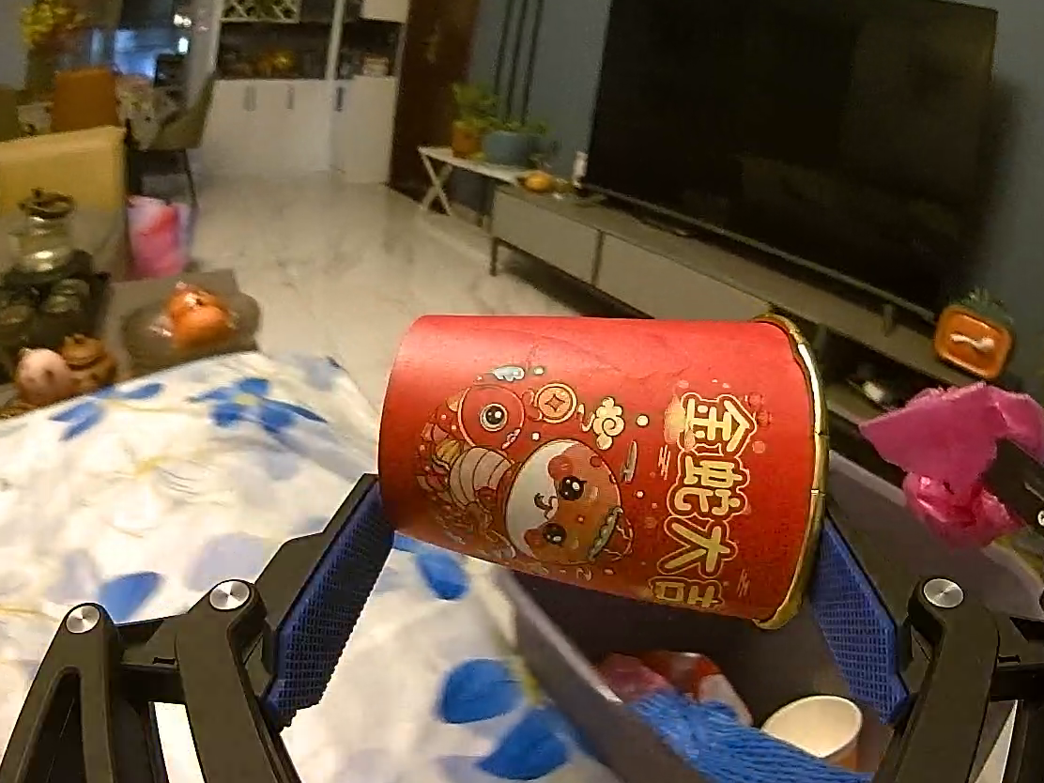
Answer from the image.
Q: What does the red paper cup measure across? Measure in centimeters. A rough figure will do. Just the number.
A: 5
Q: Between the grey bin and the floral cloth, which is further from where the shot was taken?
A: floral cloth
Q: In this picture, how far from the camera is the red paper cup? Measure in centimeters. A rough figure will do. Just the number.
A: 9
